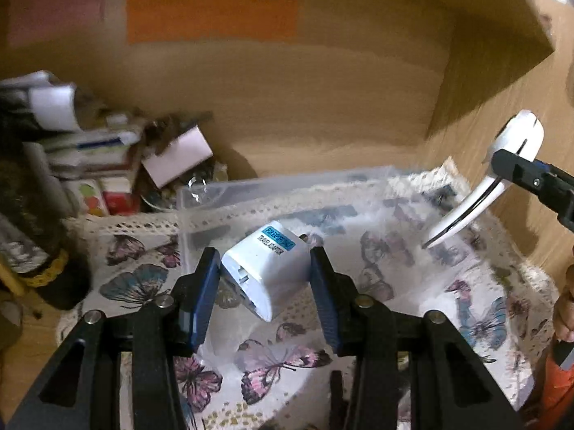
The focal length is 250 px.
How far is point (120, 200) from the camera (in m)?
0.220
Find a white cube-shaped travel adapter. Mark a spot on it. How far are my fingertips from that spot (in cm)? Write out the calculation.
Where the fingertips would meet: pixel (265, 256), depth ~ 13.1 cm
White cube-shaped travel adapter: pixel (270, 273), depth ~ 9.6 cm
Forward = object depth - fingertip depth = 9.6 - 13.1 = -3.5 cm
Right of the fingertips ~ 0.2 cm
Down from the fingertips ~ -0.2 cm
Distance = sqrt(forward**2 + right**2 + down**2) = sqrt((-3.5)**2 + 0.2**2 + (-0.2)**2) = 3.5 cm
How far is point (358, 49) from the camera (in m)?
0.299
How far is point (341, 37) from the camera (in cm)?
28.4
